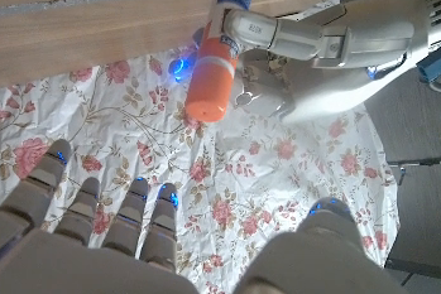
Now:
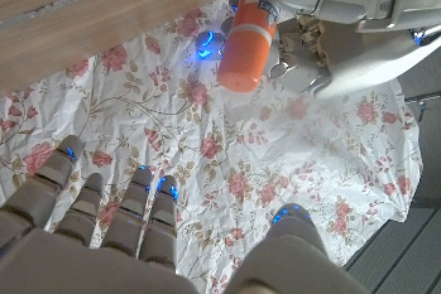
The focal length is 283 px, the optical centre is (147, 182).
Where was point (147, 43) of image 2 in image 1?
[150, 64]
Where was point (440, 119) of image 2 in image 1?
[418, 186]
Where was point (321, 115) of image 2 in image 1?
[307, 159]
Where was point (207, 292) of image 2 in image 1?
out of view
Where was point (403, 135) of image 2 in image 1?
[383, 191]
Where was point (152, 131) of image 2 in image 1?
[144, 146]
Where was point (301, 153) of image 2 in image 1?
[285, 192]
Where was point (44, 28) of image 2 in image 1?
[55, 23]
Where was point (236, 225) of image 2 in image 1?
[216, 252]
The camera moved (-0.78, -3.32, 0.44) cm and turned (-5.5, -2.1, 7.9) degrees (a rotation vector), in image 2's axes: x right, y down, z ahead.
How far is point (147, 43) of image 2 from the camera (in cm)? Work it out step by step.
In image 1: (150, 64)
Lens distortion: small, but non-square pixels can throw off triangulation
Depth: about 64.7 cm
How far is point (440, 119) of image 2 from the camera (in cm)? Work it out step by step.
In image 1: (418, 186)
Lens distortion: small, but non-square pixels can throw off triangulation
Depth: about 160.1 cm
